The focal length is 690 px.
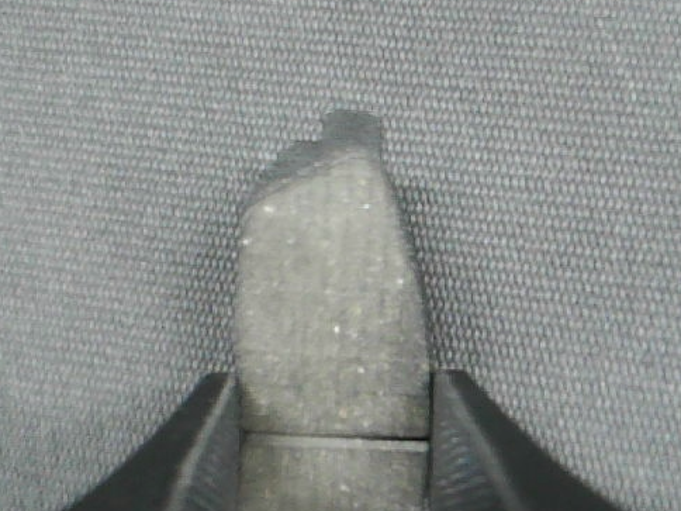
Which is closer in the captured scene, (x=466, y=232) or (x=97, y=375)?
(x=466, y=232)

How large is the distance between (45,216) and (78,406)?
0.045 meters

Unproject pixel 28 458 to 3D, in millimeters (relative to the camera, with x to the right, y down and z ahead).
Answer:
(-71, 46, 160)

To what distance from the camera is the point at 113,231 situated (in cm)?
16.2

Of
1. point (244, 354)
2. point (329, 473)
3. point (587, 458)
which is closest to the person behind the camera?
point (244, 354)

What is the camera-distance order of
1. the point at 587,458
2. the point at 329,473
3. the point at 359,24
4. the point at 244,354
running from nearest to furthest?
the point at 244,354 < the point at 329,473 < the point at 587,458 < the point at 359,24

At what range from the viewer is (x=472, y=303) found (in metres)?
0.136

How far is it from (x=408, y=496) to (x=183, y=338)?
4.7cm

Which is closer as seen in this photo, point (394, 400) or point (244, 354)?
point (244, 354)

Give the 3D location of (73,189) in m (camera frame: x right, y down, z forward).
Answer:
(-0.063, -0.016, 0.164)

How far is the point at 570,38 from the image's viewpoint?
0.110 metres

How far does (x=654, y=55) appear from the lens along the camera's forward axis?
0.498 feet

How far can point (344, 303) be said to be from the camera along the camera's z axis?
0.252 ft

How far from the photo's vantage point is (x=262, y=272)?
0.079m

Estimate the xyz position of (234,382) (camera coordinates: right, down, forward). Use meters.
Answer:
(-0.017, 0.020, 0.112)

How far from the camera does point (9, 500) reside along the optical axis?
0.159m

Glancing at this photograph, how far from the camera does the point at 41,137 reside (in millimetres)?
166

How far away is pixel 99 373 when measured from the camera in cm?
16.0

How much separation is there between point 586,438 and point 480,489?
0.057 m

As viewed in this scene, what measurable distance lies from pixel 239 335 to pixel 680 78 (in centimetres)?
11.2

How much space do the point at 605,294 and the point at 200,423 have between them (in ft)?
0.199

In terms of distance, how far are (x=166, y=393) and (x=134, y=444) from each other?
0.013 metres

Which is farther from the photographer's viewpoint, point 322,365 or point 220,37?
point 220,37
